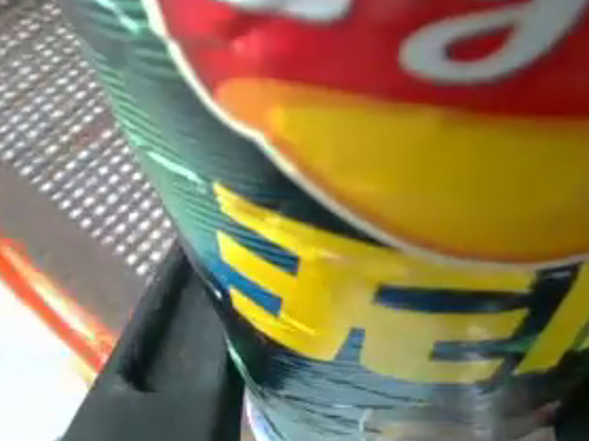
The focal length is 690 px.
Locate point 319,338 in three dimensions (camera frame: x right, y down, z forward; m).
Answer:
(0.002, 0.012, 0.068)

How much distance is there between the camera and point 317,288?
61mm

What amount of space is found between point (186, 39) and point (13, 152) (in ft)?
1.493

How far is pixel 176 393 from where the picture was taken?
0.266ft

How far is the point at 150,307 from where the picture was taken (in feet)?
0.299

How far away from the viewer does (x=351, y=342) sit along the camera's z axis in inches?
2.62

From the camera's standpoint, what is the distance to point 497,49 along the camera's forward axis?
0.130 feet

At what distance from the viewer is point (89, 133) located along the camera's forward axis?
46.7 centimetres

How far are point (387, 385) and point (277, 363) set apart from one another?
0.48 inches

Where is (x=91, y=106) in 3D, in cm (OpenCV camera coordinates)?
(-13.9, -7.8, 47.8)

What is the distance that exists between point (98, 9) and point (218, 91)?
1.0cm

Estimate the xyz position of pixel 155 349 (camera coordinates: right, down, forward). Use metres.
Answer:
(-0.017, 0.016, 0.087)

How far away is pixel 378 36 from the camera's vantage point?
40mm

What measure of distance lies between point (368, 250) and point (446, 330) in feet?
0.044

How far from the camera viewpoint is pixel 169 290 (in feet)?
0.308

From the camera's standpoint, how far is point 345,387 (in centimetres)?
7.5
